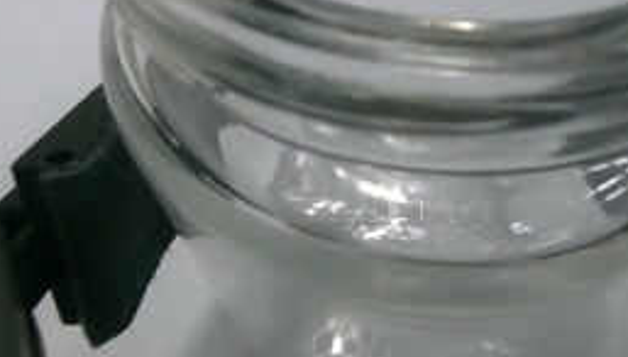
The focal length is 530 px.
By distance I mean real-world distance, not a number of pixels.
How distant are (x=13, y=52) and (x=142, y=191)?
0.119 m

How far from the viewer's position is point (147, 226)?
91mm

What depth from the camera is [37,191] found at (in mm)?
76

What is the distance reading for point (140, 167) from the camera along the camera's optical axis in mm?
85

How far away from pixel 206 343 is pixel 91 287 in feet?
0.177

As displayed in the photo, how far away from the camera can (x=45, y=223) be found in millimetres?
78

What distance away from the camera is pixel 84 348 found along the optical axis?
13.1 cm

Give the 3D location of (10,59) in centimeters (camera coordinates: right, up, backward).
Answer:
(-9.6, 3.8, -17.5)

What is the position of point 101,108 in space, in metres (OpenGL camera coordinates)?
(-0.034, 0.011, -0.089)

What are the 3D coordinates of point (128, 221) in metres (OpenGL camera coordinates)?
(-0.028, -0.006, -0.085)

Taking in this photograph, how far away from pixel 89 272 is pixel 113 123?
2.3 centimetres

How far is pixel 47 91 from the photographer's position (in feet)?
0.550

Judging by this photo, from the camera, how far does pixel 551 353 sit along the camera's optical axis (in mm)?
119

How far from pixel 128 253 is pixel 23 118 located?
0.331 ft

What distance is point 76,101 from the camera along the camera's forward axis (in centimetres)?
16.5

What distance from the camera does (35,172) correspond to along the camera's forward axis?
2.98 inches
